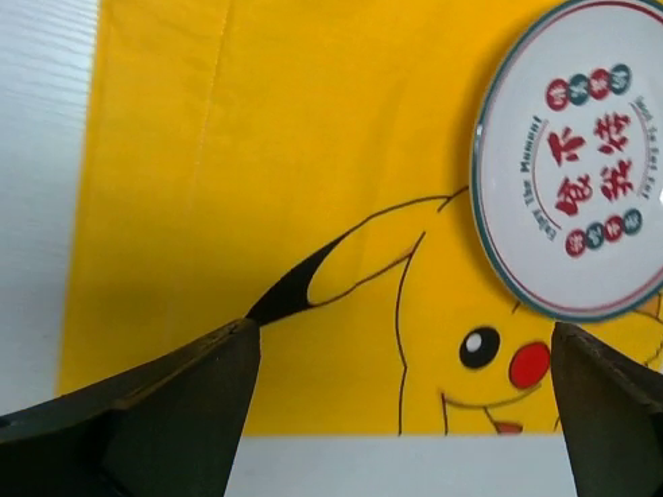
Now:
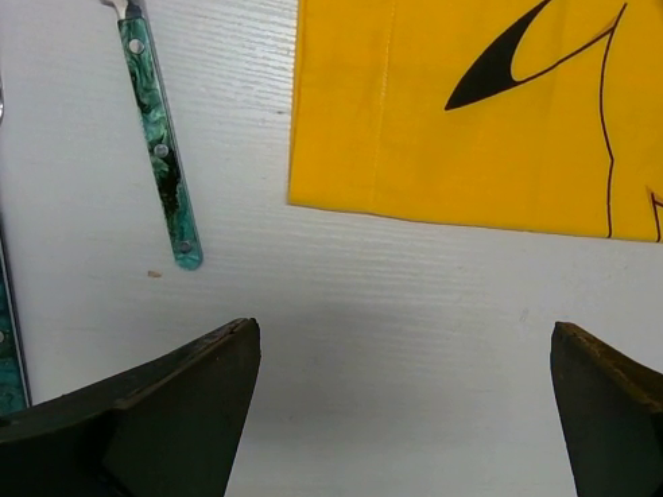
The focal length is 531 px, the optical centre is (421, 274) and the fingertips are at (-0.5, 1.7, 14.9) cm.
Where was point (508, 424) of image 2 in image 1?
out of view
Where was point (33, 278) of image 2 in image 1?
out of view
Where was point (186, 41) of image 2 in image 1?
out of view
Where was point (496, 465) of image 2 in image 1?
out of view
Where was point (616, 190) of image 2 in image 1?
[408, 393]
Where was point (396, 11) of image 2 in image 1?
[188, 241]
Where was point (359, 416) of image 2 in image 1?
out of view
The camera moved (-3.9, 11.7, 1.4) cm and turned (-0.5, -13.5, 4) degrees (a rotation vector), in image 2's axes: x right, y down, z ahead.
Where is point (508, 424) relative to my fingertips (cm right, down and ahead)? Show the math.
Match in image 1: out of view, so can't triangulate
Estimated depth ≈ 32.4 cm
Right of the camera = (x − centre x) × depth / focal length = (508 − 421) × 32.4 / 531 = 5.3 cm
Down from the camera = (y − centre y) × depth / focal length = (424 − 274) × 32.4 / 531 = 9.2 cm
From the fingertips = (right, down, depth) − fingertips = (5.3, 9.2, 32.4) − (-0.5, 1.7, 14.9) = (5.8, 7.5, 17.5) cm
Would the fingertips close on that exact spot? no
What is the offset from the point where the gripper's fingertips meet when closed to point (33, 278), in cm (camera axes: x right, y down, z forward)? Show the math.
Match in image 1: out of view, so can't triangulate
Estimated depth ≈ 25.1 cm
Right of the camera ≈ -18.6 cm
Down from the camera ≈ 0.2 cm
From the fingertips = (right, down, depth) − fingertips = (-18.6, 0.2, 25.1) − (-0.5, 1.7, 14.9) = (-18.1, -1.5, 10.2) cm
Would the fingertips close on that exact spot? no
